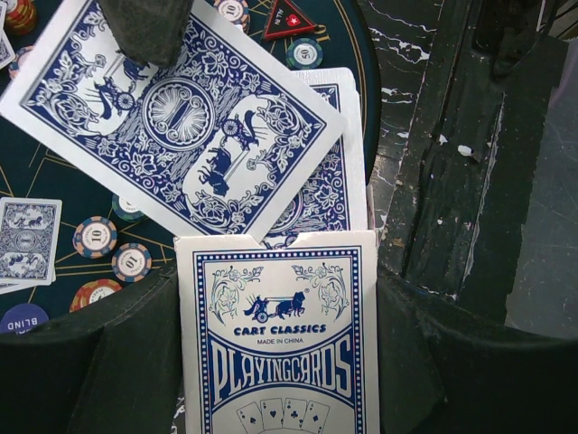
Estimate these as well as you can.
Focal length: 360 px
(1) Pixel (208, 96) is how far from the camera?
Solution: 11.4 cm
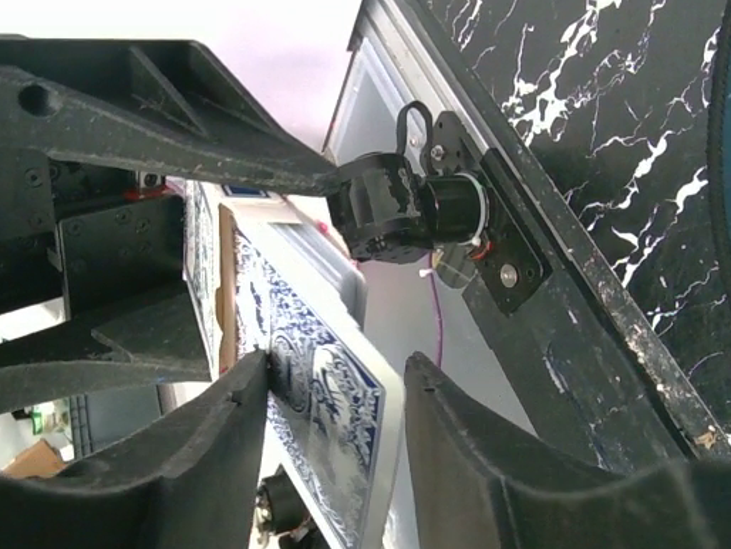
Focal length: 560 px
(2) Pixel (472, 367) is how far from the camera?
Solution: 55.8 cm
